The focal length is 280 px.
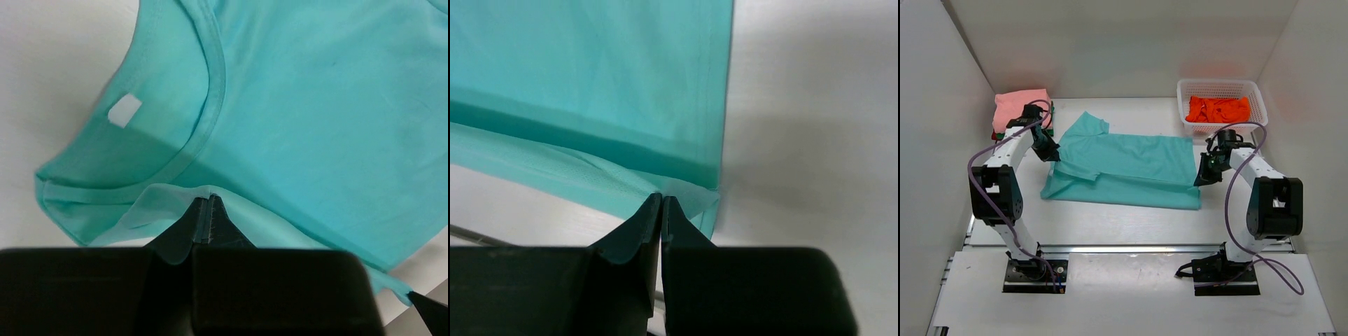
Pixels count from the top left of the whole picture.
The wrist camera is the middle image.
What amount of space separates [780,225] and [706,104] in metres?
0.104

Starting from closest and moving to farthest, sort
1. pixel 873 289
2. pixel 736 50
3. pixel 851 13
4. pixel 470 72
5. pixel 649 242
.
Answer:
pixel 649 242 < pixel 851 13 < pixel 736 50 < pixel 873 289 < pixel 470 72

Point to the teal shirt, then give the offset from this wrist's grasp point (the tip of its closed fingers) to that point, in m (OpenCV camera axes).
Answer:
[590,84], offset (-0.053, -0.079, 0.045)

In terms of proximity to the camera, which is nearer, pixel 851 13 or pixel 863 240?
pixel 851 13

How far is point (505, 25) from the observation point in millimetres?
196

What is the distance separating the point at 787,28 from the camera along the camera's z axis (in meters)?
0.131

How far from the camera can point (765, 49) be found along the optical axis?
0.140m

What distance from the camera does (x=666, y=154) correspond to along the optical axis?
202mm

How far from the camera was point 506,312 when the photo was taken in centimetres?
2.9

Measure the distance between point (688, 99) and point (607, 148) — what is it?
0.082m

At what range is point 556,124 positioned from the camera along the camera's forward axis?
225 mm

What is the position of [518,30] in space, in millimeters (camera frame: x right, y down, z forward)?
(-111, -101, 194)

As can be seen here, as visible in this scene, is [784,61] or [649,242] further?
[784,61]

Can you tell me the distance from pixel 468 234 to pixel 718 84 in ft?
1.567

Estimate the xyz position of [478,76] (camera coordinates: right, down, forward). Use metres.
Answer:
(-0.166, -0.081, 0.229)

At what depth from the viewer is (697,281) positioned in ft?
0.104

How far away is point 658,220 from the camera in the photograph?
4.63 inches

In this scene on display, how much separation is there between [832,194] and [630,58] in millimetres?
153
